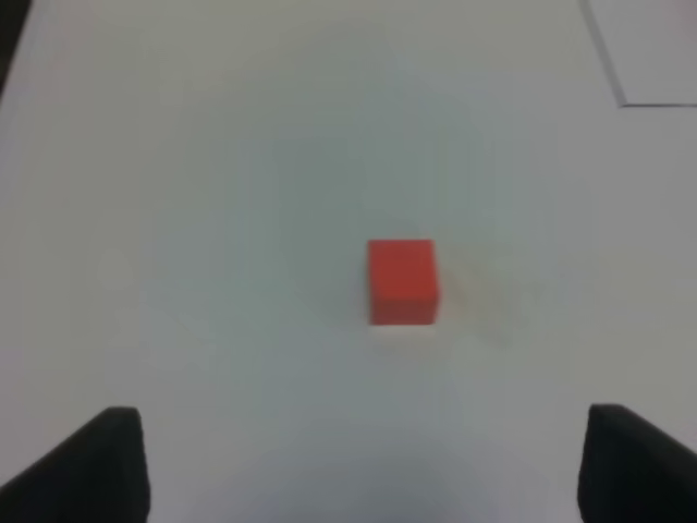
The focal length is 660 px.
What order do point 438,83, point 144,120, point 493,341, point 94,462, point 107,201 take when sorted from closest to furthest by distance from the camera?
point 94,462 → point 493,341 → point 107,201 → point 144,120 → point 438,83

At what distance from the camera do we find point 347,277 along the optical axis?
16.61 inches

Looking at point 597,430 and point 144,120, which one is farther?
point 144,120

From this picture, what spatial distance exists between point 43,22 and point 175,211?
8.25 inches

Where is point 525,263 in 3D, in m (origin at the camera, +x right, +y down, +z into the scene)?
(0.112, -0.002, 0.435)

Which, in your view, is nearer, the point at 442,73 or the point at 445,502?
the point at 445,502

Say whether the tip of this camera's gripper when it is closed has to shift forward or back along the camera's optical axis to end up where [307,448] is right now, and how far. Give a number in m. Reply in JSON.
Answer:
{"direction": "forward", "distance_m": 0.244}

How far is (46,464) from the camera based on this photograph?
10.0 centimetres

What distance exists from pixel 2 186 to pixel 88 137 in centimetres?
6.4

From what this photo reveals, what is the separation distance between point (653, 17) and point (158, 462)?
1.719 feet

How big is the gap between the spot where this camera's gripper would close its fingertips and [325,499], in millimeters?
251

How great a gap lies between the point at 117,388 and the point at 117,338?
3.1 cm

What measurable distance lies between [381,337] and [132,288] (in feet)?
0.51

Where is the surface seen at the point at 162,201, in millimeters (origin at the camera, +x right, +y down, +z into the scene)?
(-128, -43, 442)

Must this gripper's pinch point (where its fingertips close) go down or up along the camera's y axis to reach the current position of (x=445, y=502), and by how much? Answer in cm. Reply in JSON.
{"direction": "down", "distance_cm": 9.7}

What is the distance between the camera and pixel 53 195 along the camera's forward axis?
438mm

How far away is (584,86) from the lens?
51.9cm

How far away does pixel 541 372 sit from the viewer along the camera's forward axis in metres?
0.40

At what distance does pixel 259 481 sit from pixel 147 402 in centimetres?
7.8

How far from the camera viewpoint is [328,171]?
463mm

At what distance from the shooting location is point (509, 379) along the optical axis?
0.39 meters

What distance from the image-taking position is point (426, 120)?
0.49 m

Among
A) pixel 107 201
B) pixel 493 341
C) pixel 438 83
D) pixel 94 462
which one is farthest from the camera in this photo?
pixel 438 83

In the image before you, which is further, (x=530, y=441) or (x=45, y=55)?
(x=45, y=55)

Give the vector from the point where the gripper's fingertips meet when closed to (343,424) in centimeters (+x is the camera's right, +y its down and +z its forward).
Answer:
(-1.0, 6.0, 25.2)

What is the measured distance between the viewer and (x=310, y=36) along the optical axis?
0.53 m

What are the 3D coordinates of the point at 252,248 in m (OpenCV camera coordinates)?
(-0.066, -0.011, 0.428)
